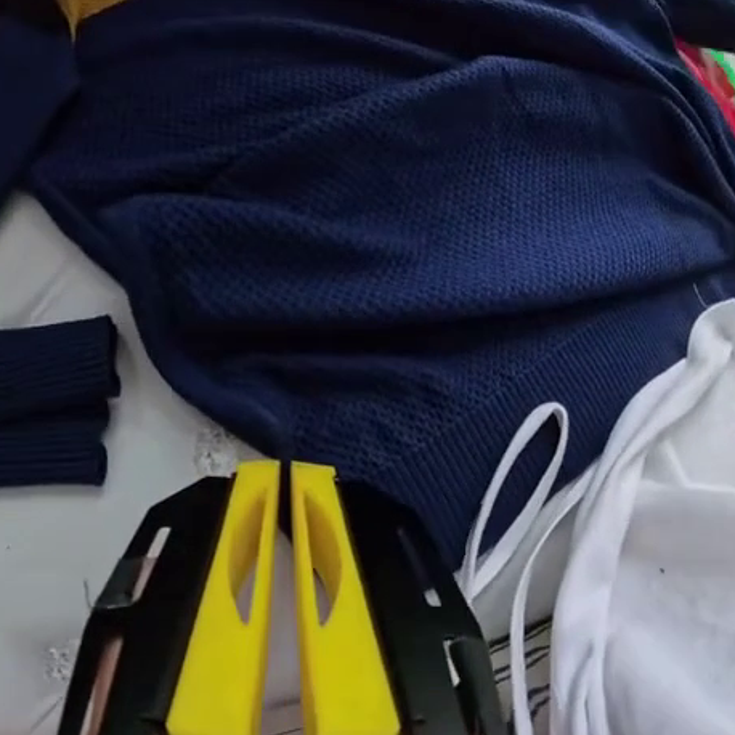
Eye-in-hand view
The camera sees the surface at (212,451) at a depth of 6.6 inches.
The camera sees the surface at (18,604) at a depth of 5.2 inches.
The camera sees the surface at (48,536) at a depth of 5.6 inches.
The camera sees the surface at (40,572) at a depth of 5.4 inches.
The camera sees the surface at (26,272) at a depth of 6.4 inches.
The camera sees the surface at (164,454) at a depth of 6.4 inches.
The surface at (105,101) lies at roughly 6.7 inches from the camera.
